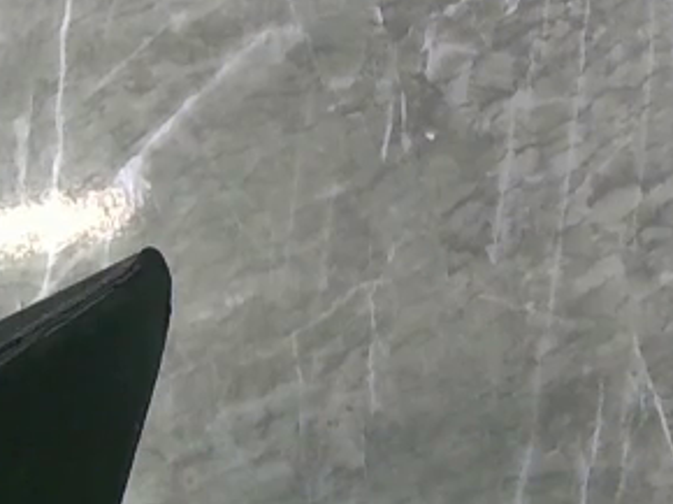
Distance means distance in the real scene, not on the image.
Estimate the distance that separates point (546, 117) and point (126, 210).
17.9 cm
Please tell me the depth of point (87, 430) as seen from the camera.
12.6 cm
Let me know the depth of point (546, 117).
39.0 cm
